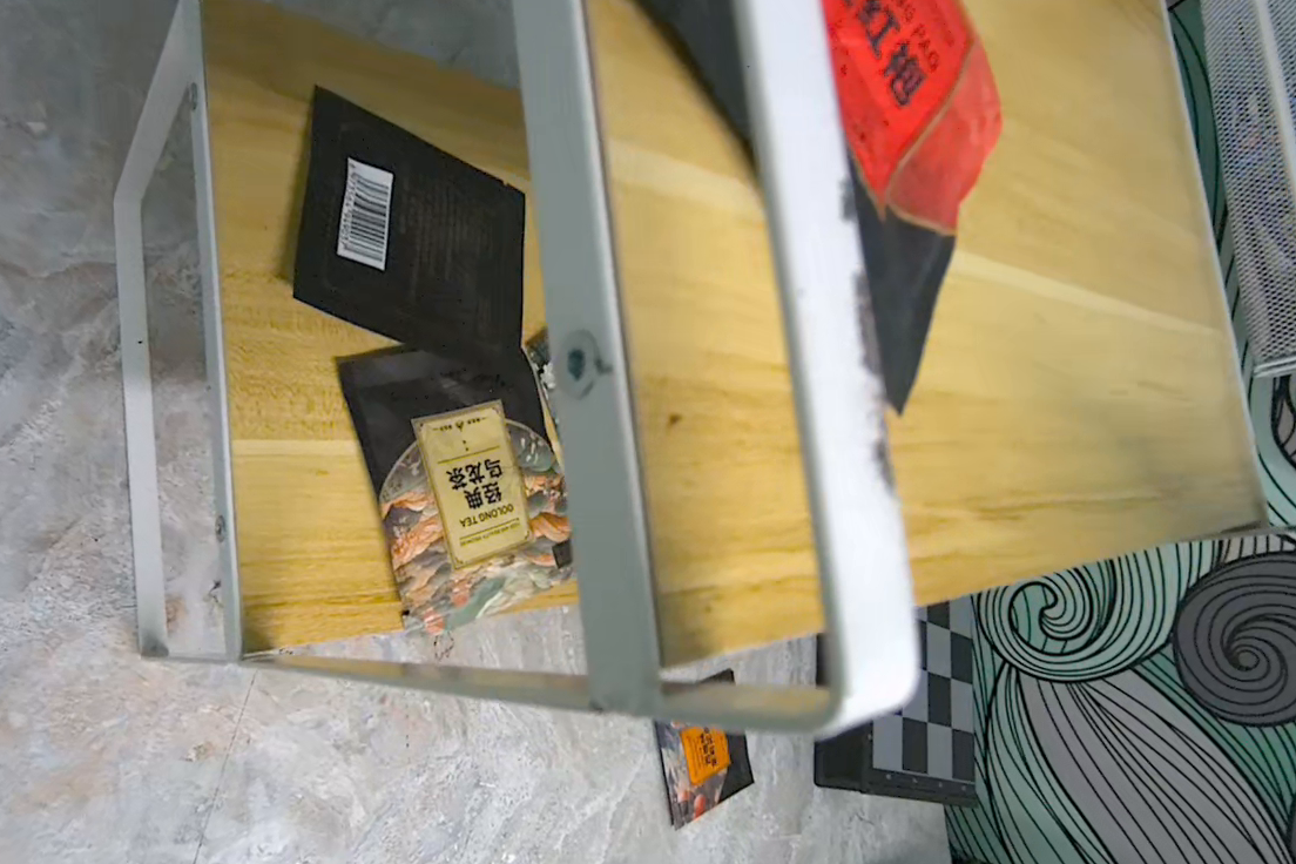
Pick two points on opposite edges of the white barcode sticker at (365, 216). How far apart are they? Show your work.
Physical span ≈ 3.4 cm
Opposite edges: (360, 262), (371, 166)
Span in the image = √((371 − 360)² + (262 − 166)²) = 97 px
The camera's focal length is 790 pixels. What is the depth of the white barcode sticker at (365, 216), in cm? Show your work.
Distance from the camera = focal length × physical span ÷ span in the image = 790 × 3.4 ÷ 97 = 27.7 cm
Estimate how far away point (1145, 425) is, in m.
0.203
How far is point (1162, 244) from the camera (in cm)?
23.6
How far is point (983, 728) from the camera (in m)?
0.785
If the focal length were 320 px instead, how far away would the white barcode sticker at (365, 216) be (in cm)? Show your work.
Distance from the camera = focal length × physical span ÷ span in the image = 320 × 3.4 ÷ 97 = 11.2 cm
